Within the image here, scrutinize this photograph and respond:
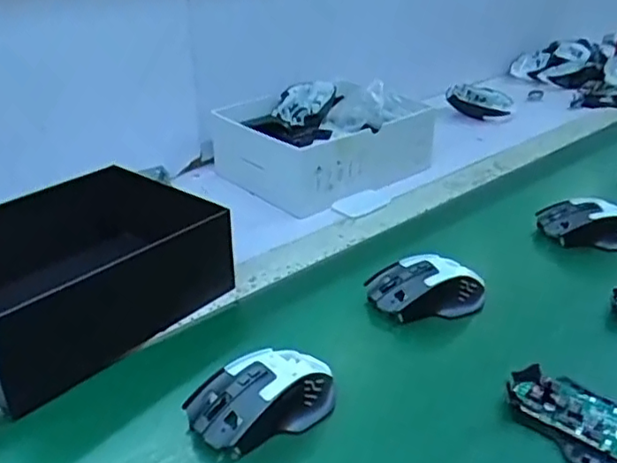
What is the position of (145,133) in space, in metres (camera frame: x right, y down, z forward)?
(-0.235, -0.141, 0.907)

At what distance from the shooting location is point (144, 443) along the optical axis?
17.40 inches

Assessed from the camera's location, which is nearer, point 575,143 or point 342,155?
point 342,155

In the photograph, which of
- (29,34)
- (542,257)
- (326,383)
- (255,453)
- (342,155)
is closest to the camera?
(255,453)

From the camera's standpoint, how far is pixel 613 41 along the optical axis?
140.7 centimetres

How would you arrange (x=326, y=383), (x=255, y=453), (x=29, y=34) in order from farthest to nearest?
(x=29, y=34) > (x=326, y=383) > (x=255, y=453)

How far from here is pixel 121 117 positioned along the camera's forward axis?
89.9 centimetres

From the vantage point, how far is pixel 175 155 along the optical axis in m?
0.91

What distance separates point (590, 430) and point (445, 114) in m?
0.67

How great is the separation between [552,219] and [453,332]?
8.31 inches

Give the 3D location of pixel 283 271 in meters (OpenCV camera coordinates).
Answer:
(-0.026, 0.041, 0.641)

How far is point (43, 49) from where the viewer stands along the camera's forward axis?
0.86 metres

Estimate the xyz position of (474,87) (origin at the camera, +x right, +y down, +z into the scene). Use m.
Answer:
(0.287, -0.249, 1.092)

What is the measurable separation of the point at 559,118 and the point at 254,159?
557 millimetres

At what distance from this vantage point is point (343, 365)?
0.51 meters

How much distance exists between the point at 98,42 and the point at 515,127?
635mm

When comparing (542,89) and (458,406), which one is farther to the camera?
(542,89)

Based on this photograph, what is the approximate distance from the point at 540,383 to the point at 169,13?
656 mm

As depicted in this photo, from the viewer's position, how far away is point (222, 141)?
0.84 meters

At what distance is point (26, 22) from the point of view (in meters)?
0.85

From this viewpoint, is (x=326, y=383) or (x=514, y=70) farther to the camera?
(x=514, y=70)

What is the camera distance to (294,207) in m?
0.77

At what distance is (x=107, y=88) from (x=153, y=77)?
2.76 inches
